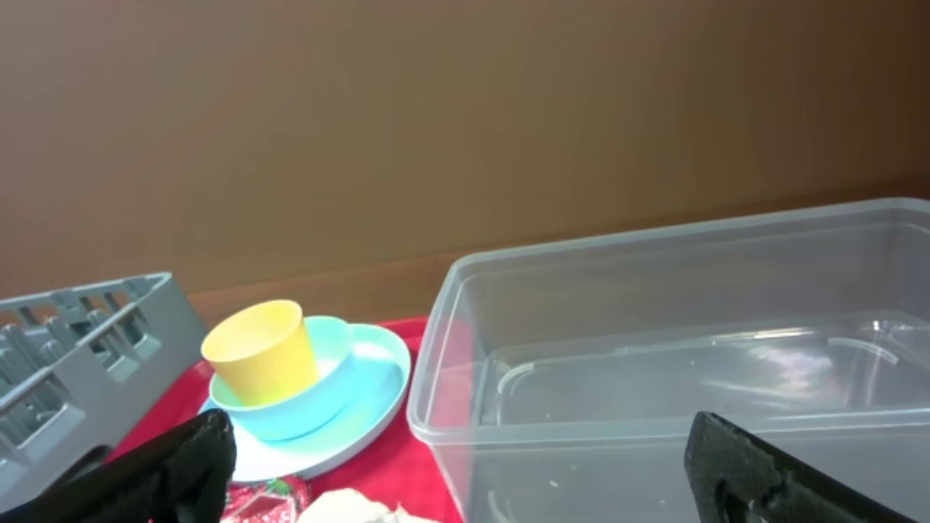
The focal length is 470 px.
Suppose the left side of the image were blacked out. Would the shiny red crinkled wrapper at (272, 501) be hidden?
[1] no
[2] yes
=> 2
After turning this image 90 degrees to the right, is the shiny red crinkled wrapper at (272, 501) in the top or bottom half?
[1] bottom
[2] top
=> 2
